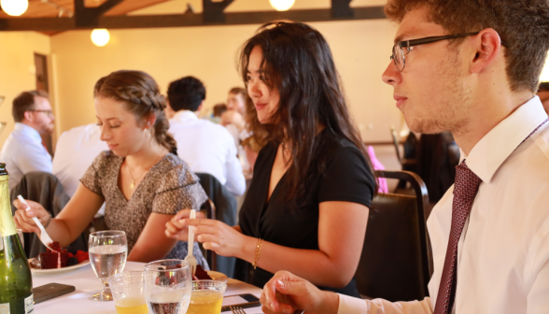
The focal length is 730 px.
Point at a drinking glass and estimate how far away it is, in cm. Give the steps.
Position in the image: (107, 258)
Opposite edges: (102, 300), (110, 230)
Size in pixels = sqrt((110 - 102)^2 + (300 - 230)^2) = 70 px
Real size ≈ 15.2 cm
Distance from the camera = focal length * real size / size in pixels = 730 * 15.2 / 70 = 158.5 cm
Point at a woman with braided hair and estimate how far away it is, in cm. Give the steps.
Position in the image: (128, 174)
Opposite edges: (128, 258), (143, 73)
Size in pixels = sqrt((143 - 128)^2 + (258 - 73)^2) = 186 px
Real size ≈ 56.6 cm
Distance from the camera = focal length * real size / size in pixels = 730 * 56.6 / 186 = 222.1 cm
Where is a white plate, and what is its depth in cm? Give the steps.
Position in the image: (59, 269)
Opposite edges: (32, 272), (89, 264)
Size in pixels = sqrt((89 - 32)^2 + (272 - 264)^2) = 58 px
Real size ≈ 13.5 cm
Distance from the camera = focal length * real size / size in pixels = 730 * 13.5 / 58 = 169.9 cm
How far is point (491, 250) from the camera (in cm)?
131.5
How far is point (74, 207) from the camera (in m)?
2.31
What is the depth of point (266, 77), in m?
1.94
